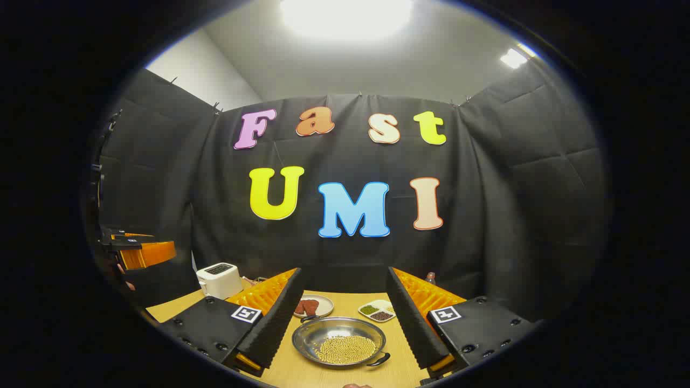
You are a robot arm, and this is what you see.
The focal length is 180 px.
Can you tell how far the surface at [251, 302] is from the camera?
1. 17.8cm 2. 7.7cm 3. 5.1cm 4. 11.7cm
2.
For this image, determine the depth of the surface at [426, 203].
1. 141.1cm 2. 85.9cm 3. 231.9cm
2.
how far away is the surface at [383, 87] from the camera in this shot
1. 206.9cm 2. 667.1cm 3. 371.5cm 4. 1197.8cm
1.
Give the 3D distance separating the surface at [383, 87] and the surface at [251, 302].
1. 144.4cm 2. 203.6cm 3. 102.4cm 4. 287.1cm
4.
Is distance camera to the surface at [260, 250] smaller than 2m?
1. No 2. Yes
2.
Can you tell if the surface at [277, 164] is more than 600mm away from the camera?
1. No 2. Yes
2.
